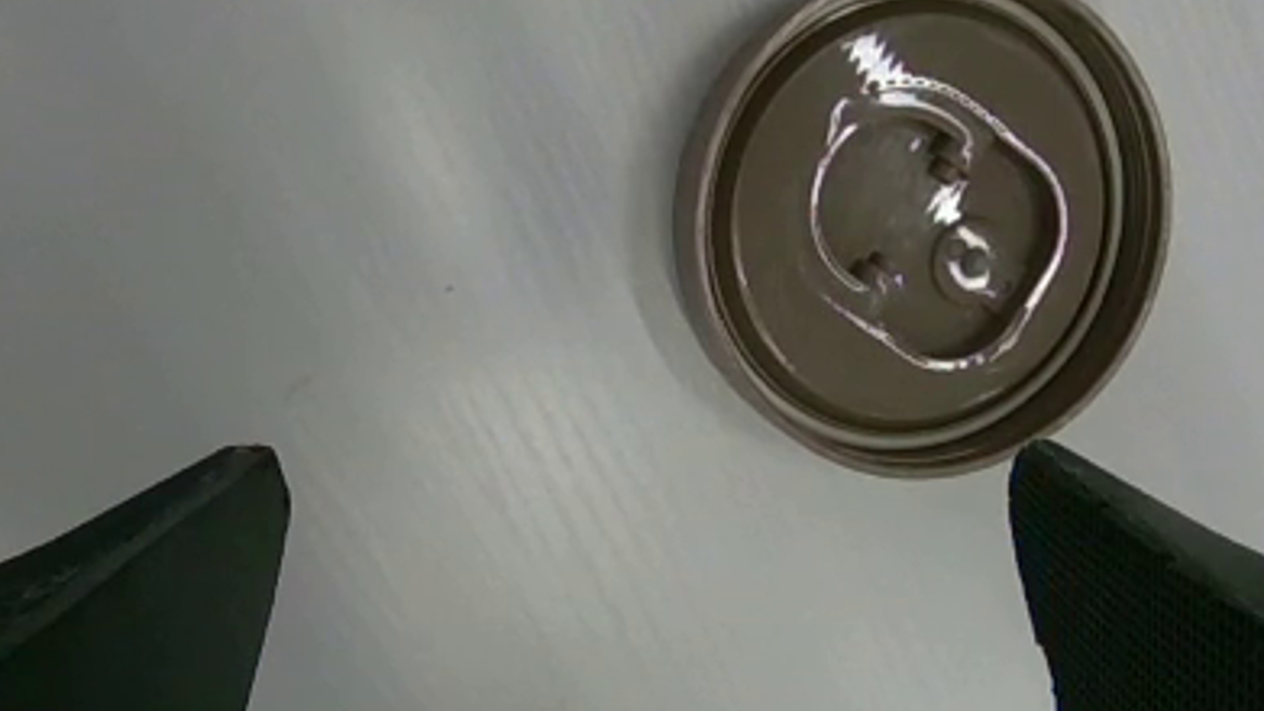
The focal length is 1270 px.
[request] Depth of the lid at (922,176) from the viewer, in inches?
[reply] 11.4
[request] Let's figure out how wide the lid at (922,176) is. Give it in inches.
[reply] 4.5
